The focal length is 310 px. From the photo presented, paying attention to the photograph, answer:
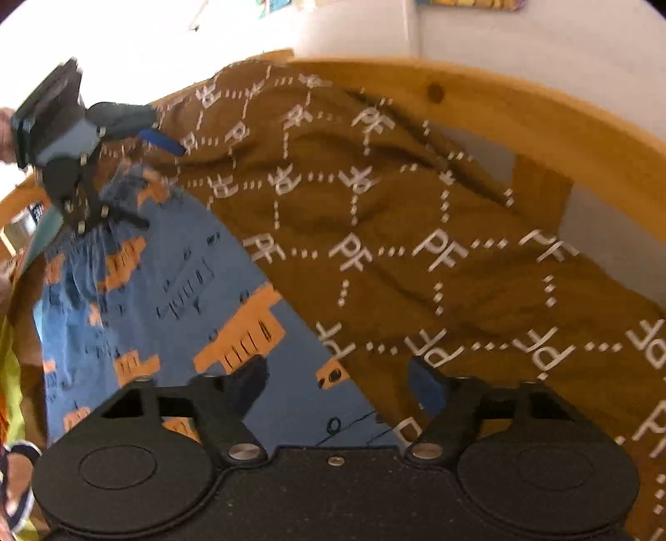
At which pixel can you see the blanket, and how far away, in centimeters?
(458,271), 21.2 centimeters

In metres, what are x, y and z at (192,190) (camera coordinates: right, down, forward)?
(-0.158, -0.106, 0.304)

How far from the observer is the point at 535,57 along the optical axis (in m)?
0.186

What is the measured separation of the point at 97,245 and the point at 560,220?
1.609 ft

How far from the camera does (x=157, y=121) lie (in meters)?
0.343

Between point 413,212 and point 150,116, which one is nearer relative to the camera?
point 413,212

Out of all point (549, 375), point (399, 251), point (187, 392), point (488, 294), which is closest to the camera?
point (187, 392)

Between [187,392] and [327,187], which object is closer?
[187,392]

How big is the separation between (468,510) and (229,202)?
0.304 metres

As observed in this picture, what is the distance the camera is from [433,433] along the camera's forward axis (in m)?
0.062

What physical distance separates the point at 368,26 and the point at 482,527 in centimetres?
53.7

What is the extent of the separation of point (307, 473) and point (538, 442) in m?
0.050

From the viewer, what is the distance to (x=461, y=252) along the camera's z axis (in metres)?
0.213

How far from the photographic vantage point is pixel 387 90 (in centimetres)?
28.2

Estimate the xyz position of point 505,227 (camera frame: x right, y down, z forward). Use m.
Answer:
(0.124, -0.044, 0.203)

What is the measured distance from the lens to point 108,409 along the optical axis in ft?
0.202

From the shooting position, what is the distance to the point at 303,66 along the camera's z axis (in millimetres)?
321

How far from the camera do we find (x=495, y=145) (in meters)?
0.225
